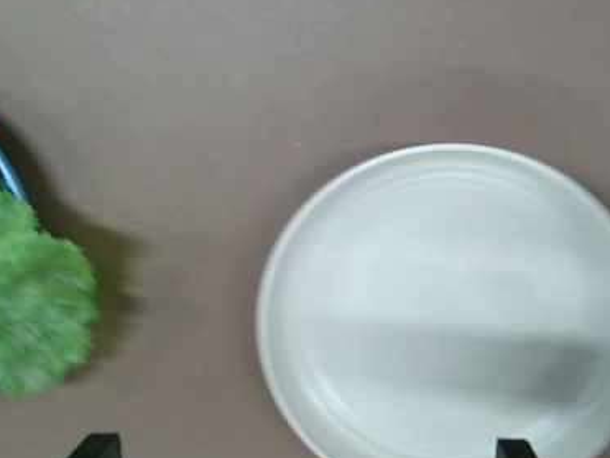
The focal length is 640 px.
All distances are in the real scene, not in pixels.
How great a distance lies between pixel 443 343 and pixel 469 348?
0.014 m

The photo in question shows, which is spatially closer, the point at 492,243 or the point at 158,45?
the point at 492,243

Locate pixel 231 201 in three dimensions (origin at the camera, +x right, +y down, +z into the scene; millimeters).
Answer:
(-40, -15, 355)

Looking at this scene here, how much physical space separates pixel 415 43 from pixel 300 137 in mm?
77

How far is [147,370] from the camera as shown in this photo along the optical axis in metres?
0.388

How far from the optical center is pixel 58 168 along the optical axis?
0.372 metres

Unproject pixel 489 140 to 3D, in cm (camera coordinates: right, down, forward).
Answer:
(9.5, -4.6, 32.1)

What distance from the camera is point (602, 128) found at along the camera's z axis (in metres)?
0.309

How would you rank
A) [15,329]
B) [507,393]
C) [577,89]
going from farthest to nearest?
1. [15,329]
2. [507,393]
3. [577,89]

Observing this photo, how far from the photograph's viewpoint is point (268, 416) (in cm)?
37.9

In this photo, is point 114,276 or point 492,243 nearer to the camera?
point 492,243

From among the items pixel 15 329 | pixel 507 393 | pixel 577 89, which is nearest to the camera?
pixel 577 89

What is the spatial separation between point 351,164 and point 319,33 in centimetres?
7.0

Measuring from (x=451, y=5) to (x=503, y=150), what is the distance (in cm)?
7.8

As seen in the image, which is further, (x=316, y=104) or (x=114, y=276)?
(x=114, y=276)

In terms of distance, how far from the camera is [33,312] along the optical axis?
1.173ft

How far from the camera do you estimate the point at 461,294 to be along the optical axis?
334mm

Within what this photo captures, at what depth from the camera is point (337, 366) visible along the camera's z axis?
1.162 ft

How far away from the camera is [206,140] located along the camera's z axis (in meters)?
0.351

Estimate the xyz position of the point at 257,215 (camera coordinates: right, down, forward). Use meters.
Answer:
(-0.026, -0.007, 0.354)

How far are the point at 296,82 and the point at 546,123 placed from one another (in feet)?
0.429

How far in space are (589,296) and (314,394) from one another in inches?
6.15

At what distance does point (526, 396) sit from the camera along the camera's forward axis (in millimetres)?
338
